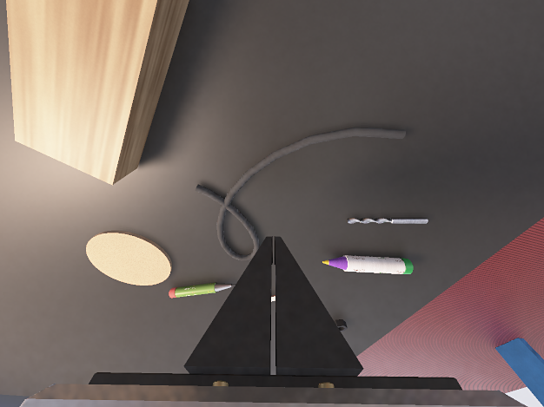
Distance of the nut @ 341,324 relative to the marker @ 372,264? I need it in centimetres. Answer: About 15.7 cm apart.
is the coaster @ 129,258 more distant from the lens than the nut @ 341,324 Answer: no
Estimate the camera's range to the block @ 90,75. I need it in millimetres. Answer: 104 mm, roughly.
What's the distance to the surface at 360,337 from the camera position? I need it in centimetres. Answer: Looks like 35.4 cm.
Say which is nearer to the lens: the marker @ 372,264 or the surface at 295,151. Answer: The surface at 295,151 is in front.
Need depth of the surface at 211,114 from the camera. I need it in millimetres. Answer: I'd estimate 145 mm.
